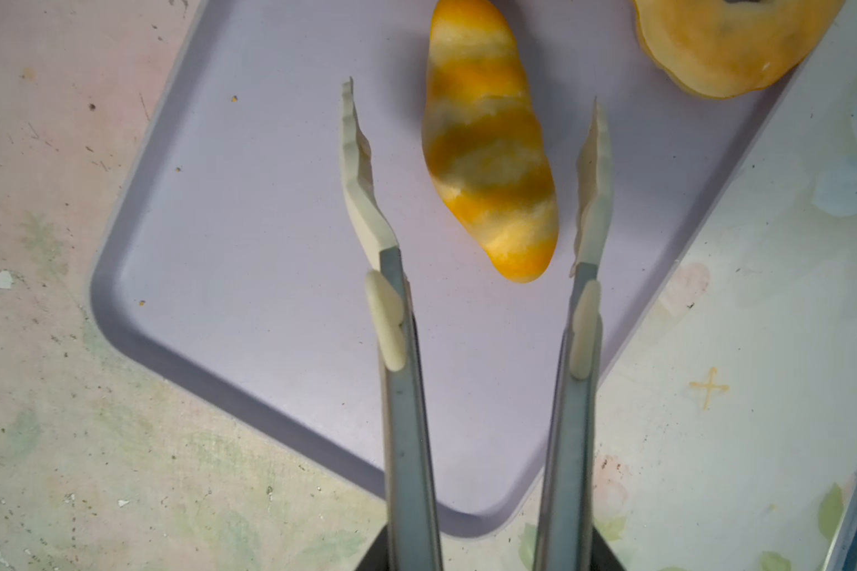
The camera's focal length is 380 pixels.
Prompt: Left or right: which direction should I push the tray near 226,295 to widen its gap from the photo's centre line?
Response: left

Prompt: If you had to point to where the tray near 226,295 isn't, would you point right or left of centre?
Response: right

